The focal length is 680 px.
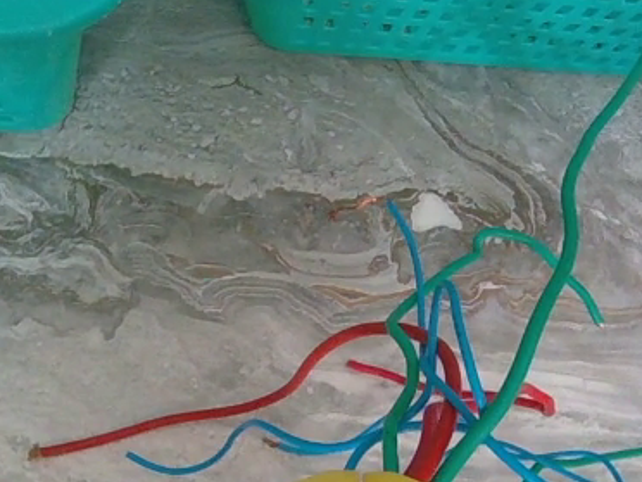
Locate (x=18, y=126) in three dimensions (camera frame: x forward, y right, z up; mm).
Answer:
(255, -112, 42)

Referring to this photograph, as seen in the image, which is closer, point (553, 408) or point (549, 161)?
point (553, 408)

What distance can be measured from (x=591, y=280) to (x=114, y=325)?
190mm

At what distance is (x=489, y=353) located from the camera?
0.259 meters

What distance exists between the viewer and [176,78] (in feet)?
0.932

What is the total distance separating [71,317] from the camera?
0.239 m

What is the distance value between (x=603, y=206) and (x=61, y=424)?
0.234 meters

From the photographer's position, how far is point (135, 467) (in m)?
0.223

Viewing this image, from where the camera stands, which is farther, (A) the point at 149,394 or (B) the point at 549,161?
(B) the point at 549,161

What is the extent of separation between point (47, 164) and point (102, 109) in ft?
0.103

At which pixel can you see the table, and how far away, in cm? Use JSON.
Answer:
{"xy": [50, 273], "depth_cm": 24.4}

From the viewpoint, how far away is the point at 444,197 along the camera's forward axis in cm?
28.3

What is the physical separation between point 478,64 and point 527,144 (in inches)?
1.67

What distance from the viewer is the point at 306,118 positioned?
0.941ft

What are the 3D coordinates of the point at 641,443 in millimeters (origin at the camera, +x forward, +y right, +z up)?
(254, 124, -78)

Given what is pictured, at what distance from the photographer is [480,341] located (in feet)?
0.853

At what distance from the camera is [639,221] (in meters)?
0.295

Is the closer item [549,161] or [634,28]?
[634,28]
